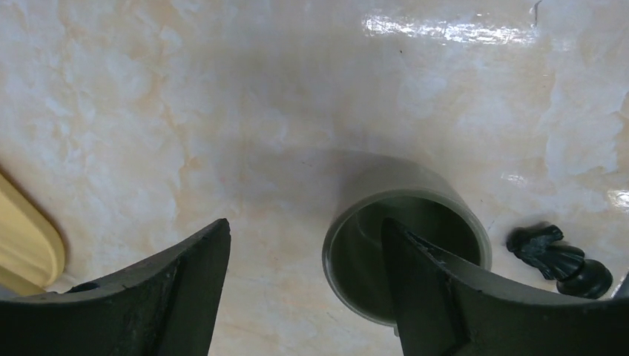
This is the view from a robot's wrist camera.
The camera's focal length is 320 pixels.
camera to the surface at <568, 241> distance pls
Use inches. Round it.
7 inches
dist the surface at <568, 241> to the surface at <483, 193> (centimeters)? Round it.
5 centimeters
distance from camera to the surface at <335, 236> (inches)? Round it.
5 inches
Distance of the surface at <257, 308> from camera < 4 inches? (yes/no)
No
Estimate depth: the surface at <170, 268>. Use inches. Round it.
3 inches
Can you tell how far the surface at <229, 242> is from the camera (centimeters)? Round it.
15 centimeters
